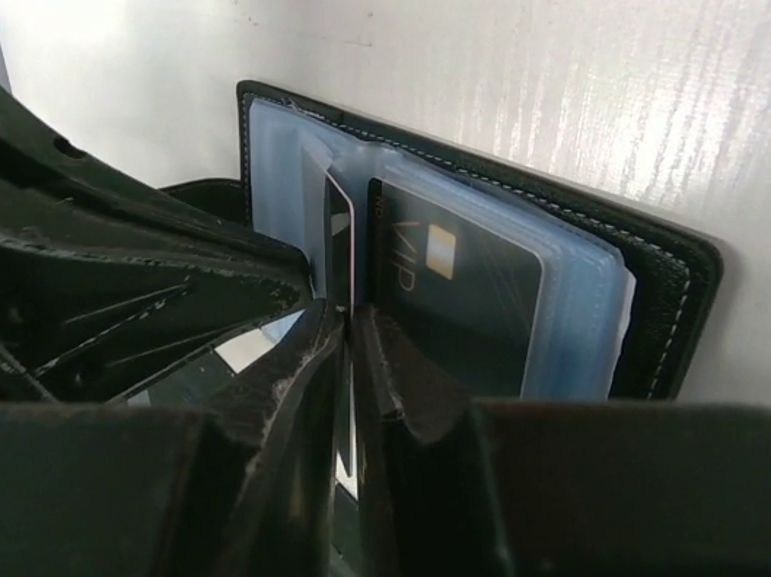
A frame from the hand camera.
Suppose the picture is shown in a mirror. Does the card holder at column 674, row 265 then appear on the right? no
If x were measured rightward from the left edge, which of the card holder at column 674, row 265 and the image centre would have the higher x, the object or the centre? the object
